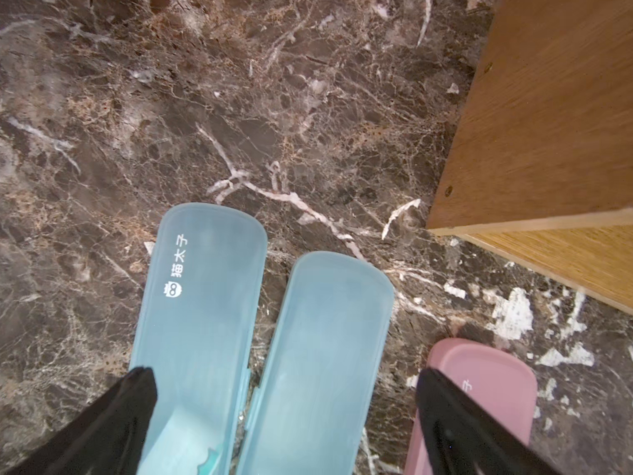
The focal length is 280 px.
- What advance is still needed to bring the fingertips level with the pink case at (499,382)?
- around 0.065 meters
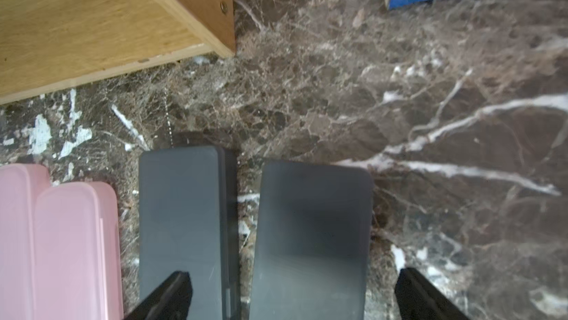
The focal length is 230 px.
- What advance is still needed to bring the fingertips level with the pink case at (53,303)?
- around 0.059 meters
